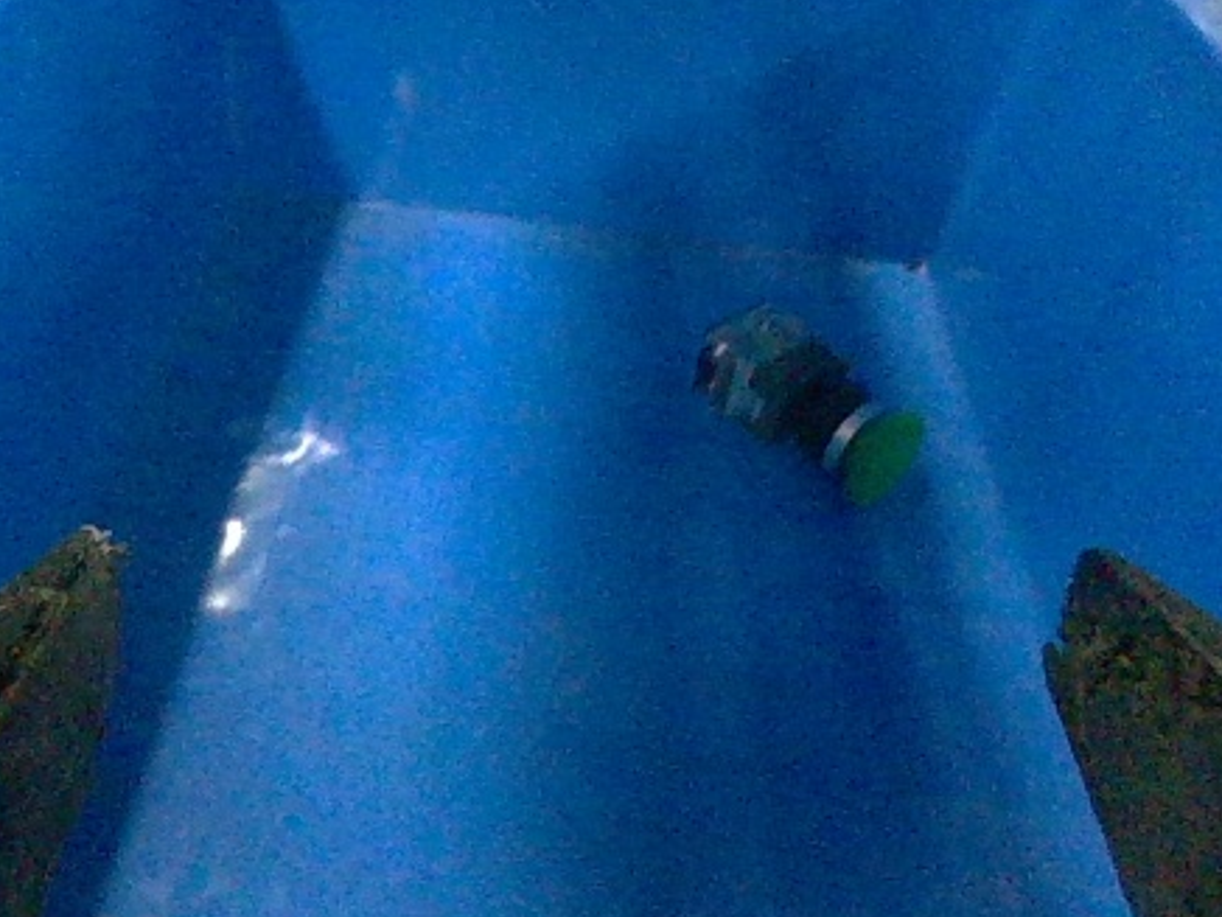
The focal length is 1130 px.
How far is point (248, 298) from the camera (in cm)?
45.3
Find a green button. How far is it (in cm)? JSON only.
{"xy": [817, 402], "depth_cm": 39.1}
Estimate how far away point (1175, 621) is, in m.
0.087
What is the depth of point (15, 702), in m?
0.079
